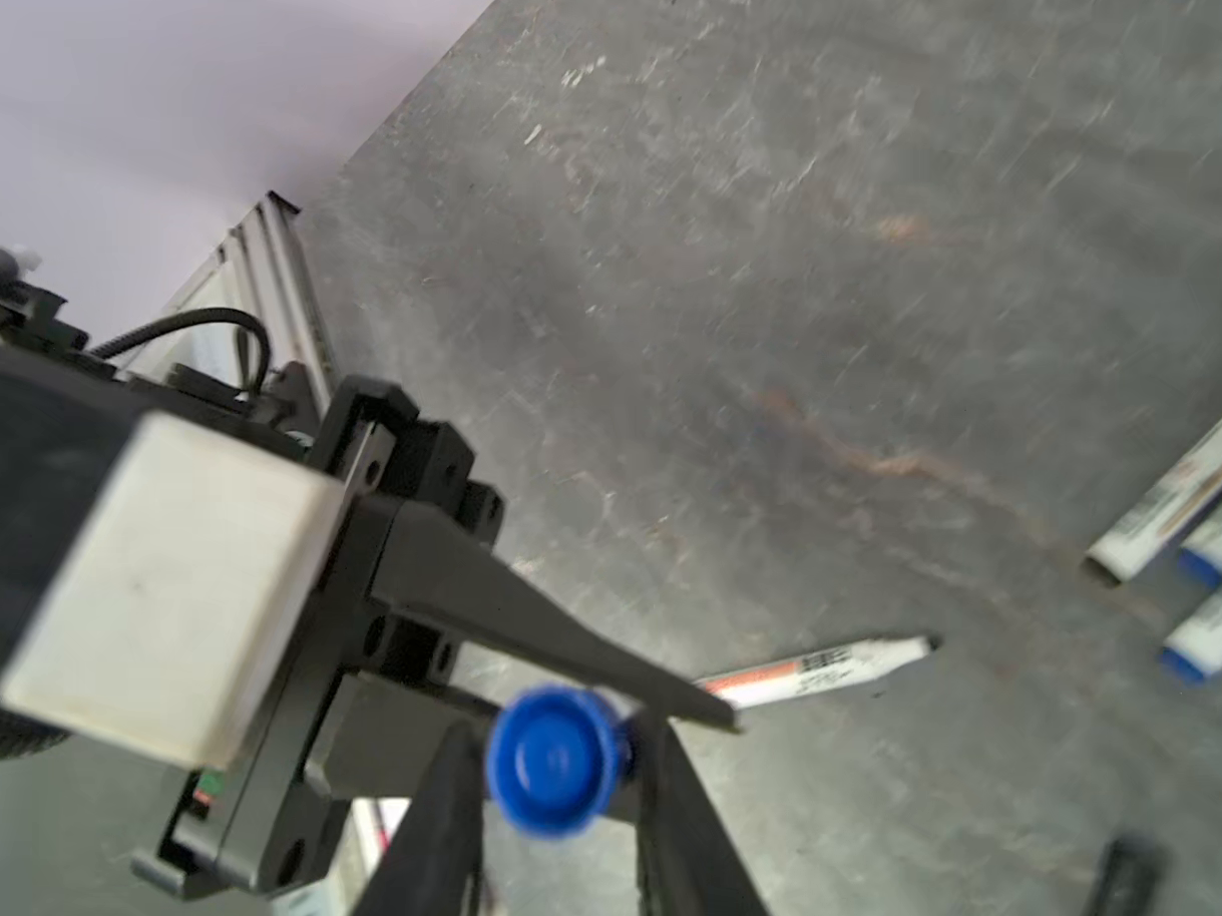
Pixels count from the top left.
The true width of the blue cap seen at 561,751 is 0.015 m.
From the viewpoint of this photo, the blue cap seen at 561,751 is 0.075 m away.
